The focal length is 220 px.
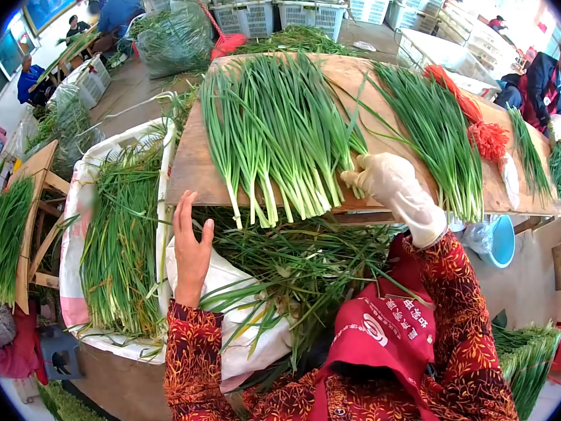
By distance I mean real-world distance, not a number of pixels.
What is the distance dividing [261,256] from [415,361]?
387 millimetres

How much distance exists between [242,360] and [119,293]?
1.372 ft

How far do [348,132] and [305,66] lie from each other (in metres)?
0.244

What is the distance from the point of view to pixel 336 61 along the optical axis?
477 mm

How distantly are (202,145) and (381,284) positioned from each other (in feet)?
1.519

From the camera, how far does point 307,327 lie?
39.1cm

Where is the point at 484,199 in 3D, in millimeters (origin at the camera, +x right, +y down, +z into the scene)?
(452, -24, 320)

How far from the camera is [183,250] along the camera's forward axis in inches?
11.69

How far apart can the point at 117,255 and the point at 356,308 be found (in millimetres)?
619

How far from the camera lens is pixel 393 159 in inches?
10.21

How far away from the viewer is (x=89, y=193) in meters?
0.618

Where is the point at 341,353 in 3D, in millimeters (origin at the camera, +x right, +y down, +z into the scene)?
(65, 157, 195)

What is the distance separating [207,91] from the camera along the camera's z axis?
440 mm

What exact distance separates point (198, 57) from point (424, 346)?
68.46 inches

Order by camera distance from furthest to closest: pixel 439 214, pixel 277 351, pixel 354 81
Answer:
pixel 354 81 > pixel 277 351 > pixel 439 214

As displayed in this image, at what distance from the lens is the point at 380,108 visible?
0.409m

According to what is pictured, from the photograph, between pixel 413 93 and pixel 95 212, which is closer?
pixel 413 93

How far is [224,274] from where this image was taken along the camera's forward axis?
36.0 centimetres

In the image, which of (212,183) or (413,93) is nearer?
(212,183)

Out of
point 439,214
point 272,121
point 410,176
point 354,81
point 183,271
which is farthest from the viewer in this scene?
point 354,81

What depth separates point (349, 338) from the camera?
214 millimetres

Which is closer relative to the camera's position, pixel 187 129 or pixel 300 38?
pixel 187 129

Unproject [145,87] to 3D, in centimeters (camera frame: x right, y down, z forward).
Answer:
(-103.0, -92.7, 121.6)
